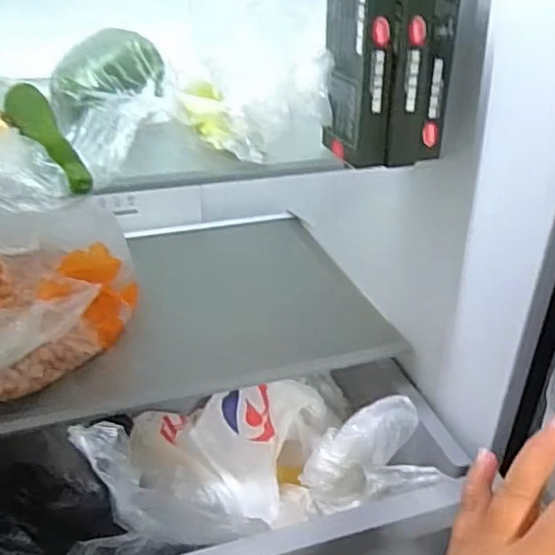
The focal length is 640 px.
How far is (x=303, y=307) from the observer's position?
3.001 feet

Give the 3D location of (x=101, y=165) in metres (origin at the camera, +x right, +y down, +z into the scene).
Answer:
(-0.125, -0.077, 0.479)

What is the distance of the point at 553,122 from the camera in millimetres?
439

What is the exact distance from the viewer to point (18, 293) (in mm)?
687

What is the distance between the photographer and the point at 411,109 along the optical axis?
48.8 centimetres

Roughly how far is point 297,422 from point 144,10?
0.51 metres

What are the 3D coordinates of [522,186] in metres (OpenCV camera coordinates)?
(0.183, -0.065, 0.476)

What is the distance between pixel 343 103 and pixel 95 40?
0.710ft

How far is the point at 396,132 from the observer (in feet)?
1.63

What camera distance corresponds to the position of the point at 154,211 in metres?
0.90

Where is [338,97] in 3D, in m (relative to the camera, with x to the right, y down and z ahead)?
(0.049, -0.136, 0.513)

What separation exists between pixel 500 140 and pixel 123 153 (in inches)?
11.21

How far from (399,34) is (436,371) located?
312 mm

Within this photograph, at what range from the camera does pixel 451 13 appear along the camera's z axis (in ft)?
1.56

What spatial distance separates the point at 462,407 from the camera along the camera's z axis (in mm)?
583

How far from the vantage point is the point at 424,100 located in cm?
49.5

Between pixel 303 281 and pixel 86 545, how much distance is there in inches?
20.70

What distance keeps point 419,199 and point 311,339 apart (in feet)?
1.16
